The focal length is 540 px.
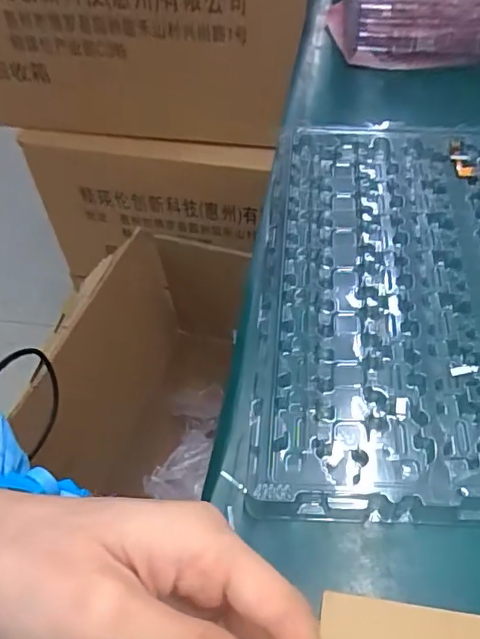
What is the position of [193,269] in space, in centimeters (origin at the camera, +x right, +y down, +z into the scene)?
(-6.5, -6.8, 84.8)

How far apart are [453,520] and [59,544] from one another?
198mm

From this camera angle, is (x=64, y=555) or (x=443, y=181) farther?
(x=443, y=181)

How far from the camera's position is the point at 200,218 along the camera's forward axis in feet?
3.032

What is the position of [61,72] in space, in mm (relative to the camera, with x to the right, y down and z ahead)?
(-238, -330, 854)

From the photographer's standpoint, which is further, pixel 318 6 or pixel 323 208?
pixel 318 6

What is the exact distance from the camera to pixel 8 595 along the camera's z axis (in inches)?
6.18

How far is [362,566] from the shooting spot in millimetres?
255

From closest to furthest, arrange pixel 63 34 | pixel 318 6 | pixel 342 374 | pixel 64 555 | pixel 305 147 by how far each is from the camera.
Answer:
pixel 64 555 → pixel 342 374 → pixel 305 147 → pixel 318 6 → pixel 63 34

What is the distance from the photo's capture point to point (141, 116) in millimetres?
878

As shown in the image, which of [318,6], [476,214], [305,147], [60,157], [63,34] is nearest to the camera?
[476,214]

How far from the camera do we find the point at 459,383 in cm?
32.4

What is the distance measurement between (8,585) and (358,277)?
0.304 meters

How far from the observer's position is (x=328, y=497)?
0.888 feet

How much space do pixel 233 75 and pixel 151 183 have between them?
19.6cm

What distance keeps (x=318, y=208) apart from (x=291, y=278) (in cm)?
8.7

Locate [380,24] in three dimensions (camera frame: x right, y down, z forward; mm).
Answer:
(149, -297, 607)

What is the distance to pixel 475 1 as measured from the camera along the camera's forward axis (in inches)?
23.47

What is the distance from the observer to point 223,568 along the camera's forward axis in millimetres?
166

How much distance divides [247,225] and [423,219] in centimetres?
50.3

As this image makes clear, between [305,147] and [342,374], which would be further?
[305,147]

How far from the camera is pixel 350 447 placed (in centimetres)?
30.0

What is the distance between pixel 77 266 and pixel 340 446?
85.0 centimetres
